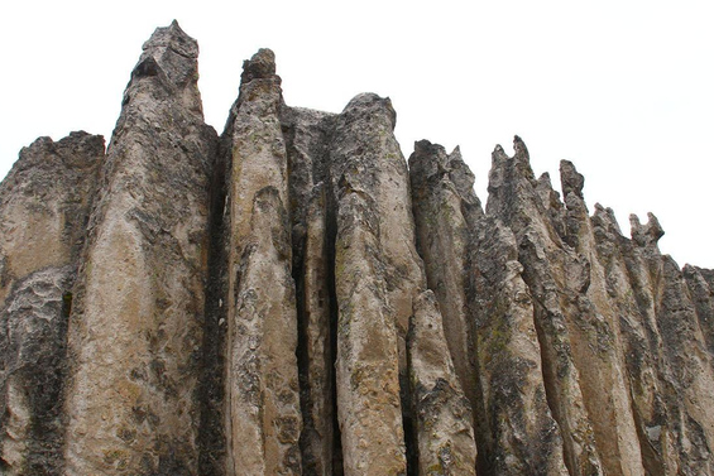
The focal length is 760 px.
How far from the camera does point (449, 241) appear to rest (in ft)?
44.6

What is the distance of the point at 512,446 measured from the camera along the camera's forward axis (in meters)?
10.4

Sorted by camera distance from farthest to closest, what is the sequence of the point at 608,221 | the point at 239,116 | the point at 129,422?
the point at 608,221, the point at 239,116, the point at 129,422

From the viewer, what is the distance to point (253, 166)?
499 inches

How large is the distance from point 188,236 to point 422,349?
447 cm

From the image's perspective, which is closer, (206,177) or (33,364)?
(33,364)

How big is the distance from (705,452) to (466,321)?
587 centimetres

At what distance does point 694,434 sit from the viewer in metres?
14.4

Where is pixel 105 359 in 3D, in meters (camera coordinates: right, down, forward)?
(-3.55, 1.71, 10.73)

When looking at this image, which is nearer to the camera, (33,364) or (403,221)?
(33,364)

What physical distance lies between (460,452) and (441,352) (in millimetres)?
1571

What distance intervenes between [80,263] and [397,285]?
5.10 meters

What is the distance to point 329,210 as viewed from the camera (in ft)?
43.9

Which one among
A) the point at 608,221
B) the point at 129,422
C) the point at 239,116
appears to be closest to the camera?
the point at 129,422

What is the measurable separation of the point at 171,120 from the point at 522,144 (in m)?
6.99

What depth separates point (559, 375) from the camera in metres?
11.2

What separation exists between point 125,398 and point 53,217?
4.14m

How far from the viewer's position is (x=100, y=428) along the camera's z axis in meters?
10.4

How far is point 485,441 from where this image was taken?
437 inches

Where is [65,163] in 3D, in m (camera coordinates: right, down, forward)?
(-5.27, -1.35, 13.81)

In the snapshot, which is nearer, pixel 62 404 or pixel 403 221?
pixel 62 404

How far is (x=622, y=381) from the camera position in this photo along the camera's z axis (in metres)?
12.1

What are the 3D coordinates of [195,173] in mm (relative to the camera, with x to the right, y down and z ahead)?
(-2858, -1139, 13455)
